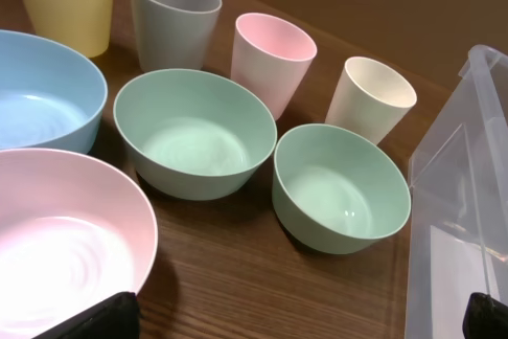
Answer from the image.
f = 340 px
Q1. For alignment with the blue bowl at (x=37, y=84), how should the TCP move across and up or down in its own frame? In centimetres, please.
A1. 21.3 to the left, 2.9 up

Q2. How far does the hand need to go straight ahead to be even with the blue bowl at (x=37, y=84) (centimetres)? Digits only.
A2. 20.6

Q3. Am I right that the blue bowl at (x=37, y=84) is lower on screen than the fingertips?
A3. no

